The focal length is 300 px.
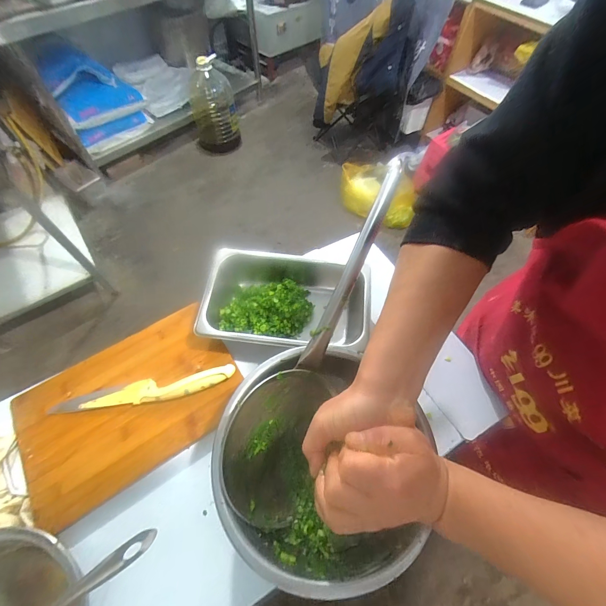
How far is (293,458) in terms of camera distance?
1.286ft

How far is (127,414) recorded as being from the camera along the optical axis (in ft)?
1.39

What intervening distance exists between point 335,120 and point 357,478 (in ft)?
7.10

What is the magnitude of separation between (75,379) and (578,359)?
612 mm

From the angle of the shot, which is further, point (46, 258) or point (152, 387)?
point (46, 258)

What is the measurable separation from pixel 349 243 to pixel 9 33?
1878mm

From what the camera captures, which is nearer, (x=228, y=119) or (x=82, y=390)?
(x=82, y=390)

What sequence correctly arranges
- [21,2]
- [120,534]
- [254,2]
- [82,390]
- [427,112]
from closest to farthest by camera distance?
[120,534], [82,390], [21,2], [427,112], [254,2]

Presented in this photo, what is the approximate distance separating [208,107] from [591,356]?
2.44m

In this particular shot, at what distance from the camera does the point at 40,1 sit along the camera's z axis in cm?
130.1

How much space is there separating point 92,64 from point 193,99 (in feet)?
1.80

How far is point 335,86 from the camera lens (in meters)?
1.76

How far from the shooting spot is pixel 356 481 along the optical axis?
9.47 inches

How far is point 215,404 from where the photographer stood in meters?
0.43

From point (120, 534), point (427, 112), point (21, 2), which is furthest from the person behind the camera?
point (427, 112)

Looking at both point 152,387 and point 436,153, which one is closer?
point 152,387

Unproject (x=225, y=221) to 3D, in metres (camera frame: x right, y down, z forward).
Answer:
(-0.458, -0.480, 1.763)

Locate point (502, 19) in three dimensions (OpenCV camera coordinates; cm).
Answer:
(100.8, -143.0, 150.3)

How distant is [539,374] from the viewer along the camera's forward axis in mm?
308

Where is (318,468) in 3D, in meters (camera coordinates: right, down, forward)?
(0.015, 0.159, 0.287)

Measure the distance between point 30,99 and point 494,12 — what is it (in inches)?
93.58

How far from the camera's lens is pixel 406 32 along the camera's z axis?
1611 mm

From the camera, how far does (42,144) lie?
155.4 cm
